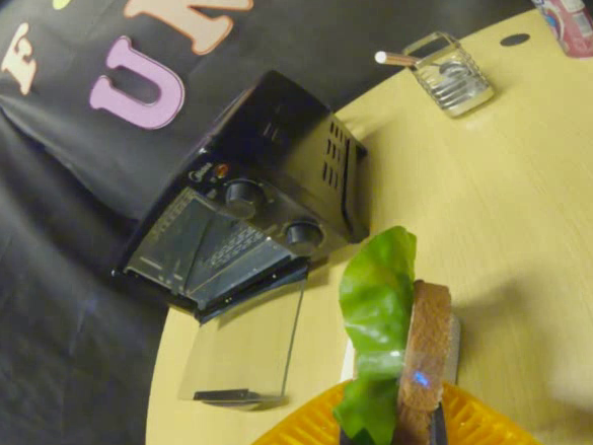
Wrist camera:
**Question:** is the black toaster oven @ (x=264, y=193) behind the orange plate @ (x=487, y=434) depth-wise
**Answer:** Yes.

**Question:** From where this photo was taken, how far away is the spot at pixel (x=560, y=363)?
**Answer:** 12.7 centimeters.

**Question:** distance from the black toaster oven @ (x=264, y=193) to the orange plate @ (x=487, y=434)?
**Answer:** 27.1 centimeters.

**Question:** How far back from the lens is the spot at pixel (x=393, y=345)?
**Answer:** 10.3 centimeters.

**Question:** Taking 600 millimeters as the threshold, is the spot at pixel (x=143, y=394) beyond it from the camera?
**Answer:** Yes.

